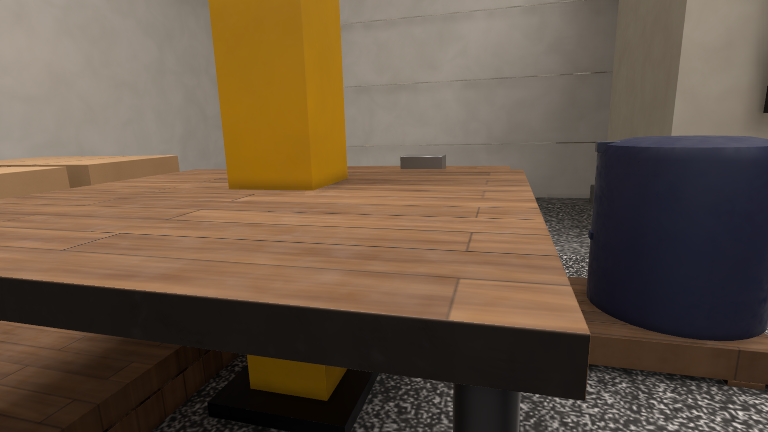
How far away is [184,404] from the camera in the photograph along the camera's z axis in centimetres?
131.5

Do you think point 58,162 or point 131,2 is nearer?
point 58,162

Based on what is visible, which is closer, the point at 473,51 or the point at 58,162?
the point at 58,162

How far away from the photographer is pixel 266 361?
1265 millimetres

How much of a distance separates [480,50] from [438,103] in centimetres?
70.9

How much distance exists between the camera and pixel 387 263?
19.78 inches

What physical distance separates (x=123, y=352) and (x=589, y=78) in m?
4.602

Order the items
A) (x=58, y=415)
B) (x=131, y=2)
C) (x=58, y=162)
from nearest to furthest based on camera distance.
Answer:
(x=58, y=415)
(x=58, y=162)
(x=131, y=2)

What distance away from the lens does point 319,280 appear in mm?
453

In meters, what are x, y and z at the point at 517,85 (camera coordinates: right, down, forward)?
(1.447, -1.414, 4.511)

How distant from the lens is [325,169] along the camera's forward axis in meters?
1.173

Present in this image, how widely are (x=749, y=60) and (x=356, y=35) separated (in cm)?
367.2

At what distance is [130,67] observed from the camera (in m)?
3.817

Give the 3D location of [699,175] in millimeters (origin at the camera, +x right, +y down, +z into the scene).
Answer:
(960, -123, 1267)

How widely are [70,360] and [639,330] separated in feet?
6.000

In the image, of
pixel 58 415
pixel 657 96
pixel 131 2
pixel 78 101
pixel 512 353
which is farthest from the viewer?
pixel 131 2

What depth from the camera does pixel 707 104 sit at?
246.9 centimetres

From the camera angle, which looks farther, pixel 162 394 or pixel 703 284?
pixel 703 284

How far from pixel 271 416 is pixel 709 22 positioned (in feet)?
9.858

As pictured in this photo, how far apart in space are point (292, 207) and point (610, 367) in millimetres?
1256

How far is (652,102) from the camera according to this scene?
2.893 meters

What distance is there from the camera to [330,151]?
1.203 metres

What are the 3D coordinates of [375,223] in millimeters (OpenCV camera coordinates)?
(-14, 13, 710)
